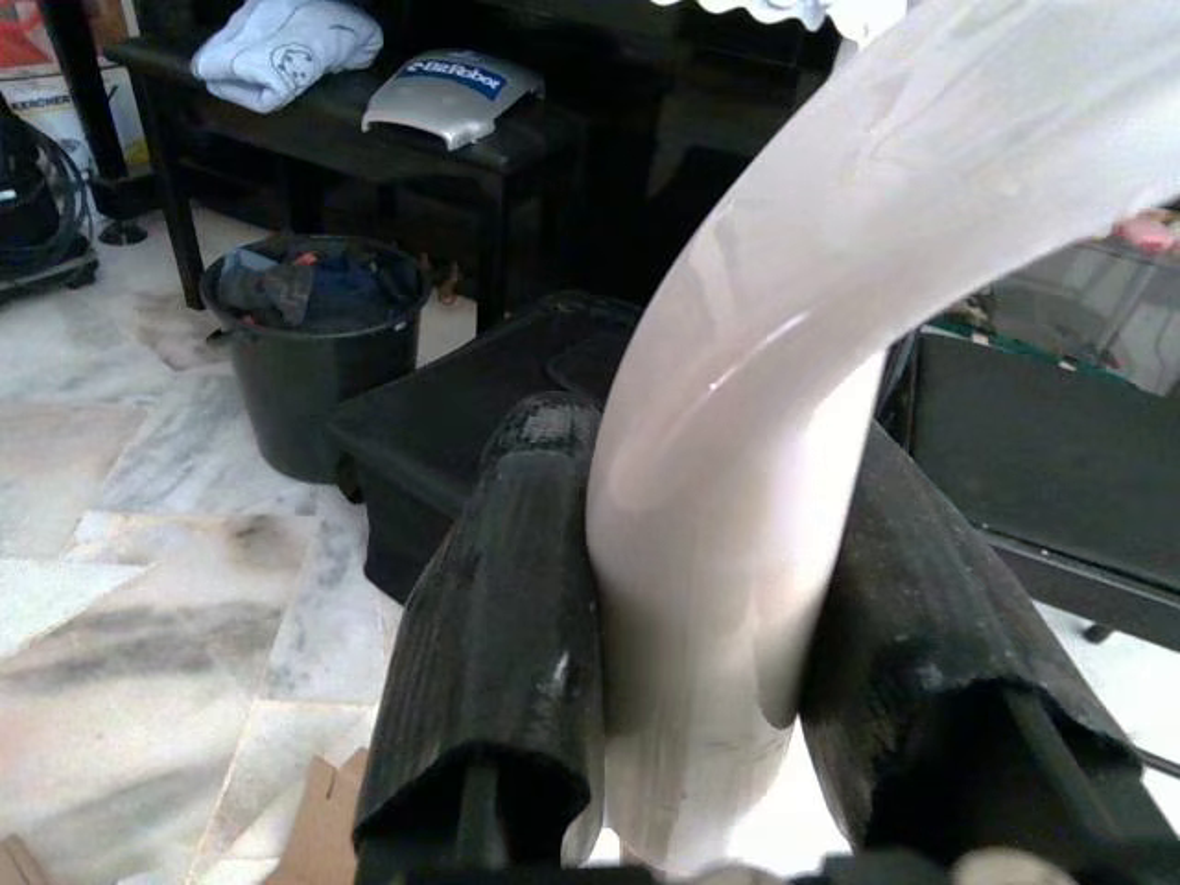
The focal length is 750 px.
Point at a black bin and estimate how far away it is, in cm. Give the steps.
Location: (301, 369)
Opposite edges: (240, 382), (419, 315)
Span in pixels = √((419 - 240)² + (382 - 315)²) = 191 px
True span ≈ 24.8 cm
Depth = focal length × true span / span in pixels = 750 × 24.8 / 191 = 97.4 cm
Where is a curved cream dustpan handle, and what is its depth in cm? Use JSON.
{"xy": [989, 137], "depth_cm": 6.6}
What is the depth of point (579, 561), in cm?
6.4
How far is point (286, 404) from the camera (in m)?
0.941
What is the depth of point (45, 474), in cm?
98.2
